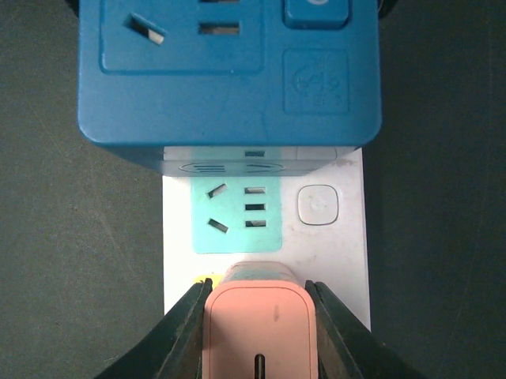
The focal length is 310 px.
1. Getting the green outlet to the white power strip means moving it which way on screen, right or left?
right
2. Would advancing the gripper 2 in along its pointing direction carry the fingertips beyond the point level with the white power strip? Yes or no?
Yes.
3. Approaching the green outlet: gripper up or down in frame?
up
